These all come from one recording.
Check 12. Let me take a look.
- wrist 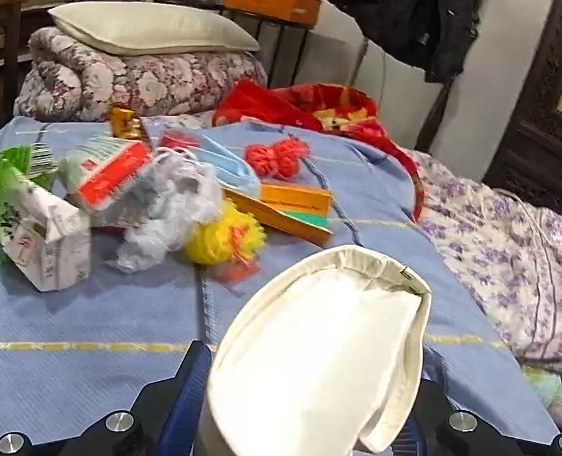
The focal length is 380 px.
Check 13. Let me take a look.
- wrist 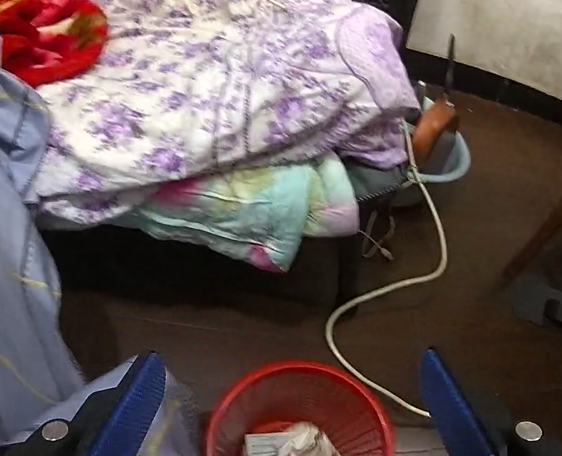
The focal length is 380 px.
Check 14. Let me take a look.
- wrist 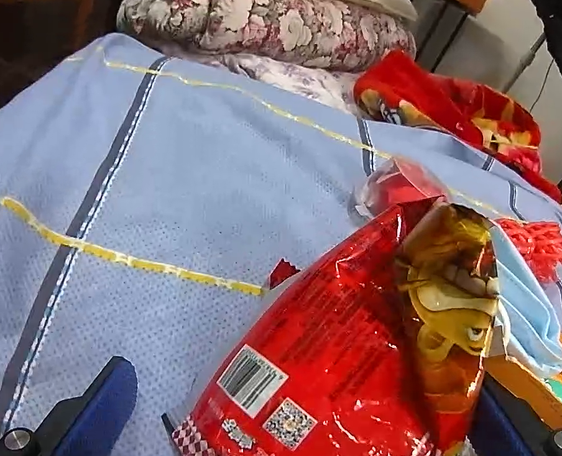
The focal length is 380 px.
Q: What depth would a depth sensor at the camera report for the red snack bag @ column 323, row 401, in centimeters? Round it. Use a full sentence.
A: The camera is 8 centimetres from the red snack bag @ column 323, row 401.
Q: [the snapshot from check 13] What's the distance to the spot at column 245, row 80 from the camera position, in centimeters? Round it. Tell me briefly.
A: Approximately 41 centimetres.
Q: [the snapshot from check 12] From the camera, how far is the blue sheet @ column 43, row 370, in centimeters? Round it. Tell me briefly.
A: That's 17 centimetres.
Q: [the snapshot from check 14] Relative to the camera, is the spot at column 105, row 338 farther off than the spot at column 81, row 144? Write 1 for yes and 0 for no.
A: 0
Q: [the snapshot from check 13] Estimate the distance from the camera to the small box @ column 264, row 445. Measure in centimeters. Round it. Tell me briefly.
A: About 44 centimetres.
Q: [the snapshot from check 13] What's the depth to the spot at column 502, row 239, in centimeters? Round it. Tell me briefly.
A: Approximately 87 centimetres.
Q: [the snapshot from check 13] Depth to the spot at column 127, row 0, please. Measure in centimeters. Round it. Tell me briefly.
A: Roughly 74 centimetres.
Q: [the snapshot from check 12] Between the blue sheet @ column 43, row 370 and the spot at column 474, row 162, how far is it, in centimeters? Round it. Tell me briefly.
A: ~158 centimetres
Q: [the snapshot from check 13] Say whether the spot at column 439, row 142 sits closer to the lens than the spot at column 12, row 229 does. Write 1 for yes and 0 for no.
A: 0
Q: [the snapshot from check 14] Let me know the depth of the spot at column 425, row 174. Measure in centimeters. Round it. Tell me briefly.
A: I'd say 21 centimetres.
